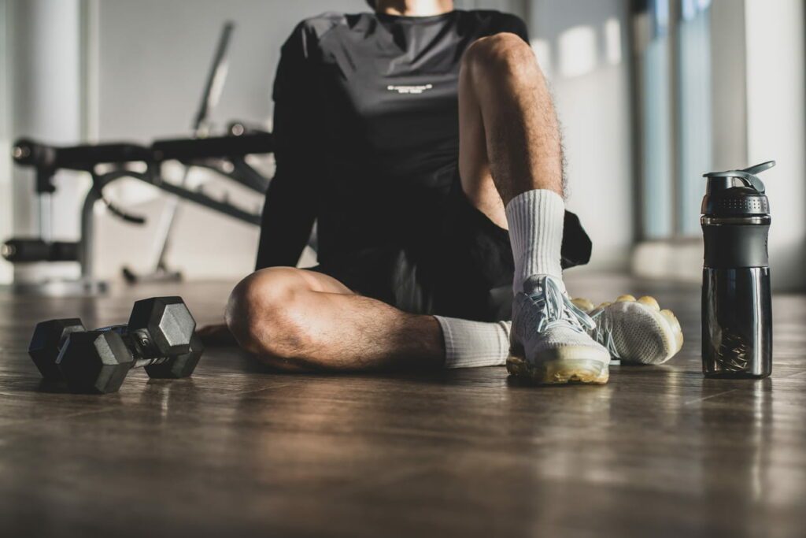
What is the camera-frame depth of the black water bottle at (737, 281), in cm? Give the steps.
Edge pixels: (737, 169), (734, 377)
True size across the line of sight ~ 23.6 cm
Size in pixels = sqrt((737 - 734)**2 + (377 - 169)**2) = 208 px
Focal length ~ 900 px
Distance = focal length * true size / size in pixels = 900 * 23.6 / 208 = 102.1 cm
